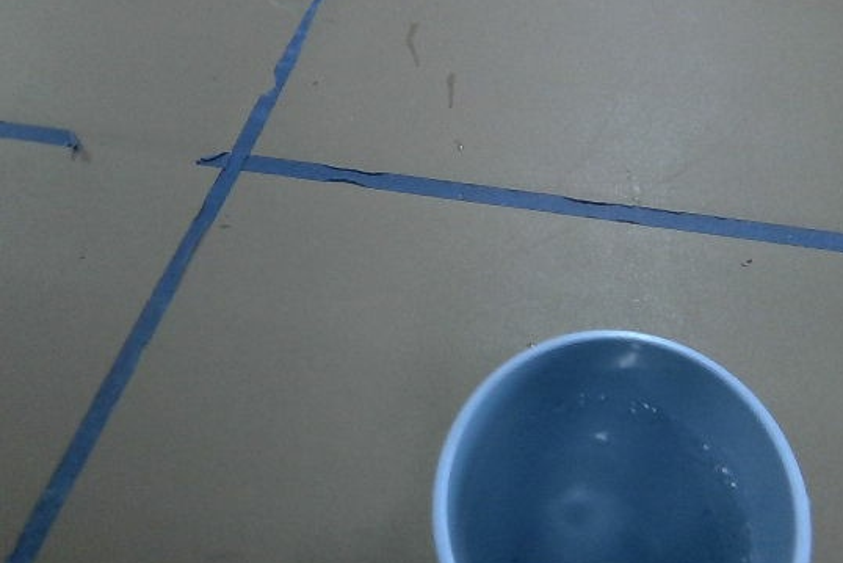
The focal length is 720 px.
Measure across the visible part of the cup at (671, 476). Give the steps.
True span ≈ 8.0 cm
Opposite edges: (436, 476), (799, 476)
Span in pixels = 799 - 436 = 363 px
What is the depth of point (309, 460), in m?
0.27
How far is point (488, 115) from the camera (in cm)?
36.1
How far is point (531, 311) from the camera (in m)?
0.30
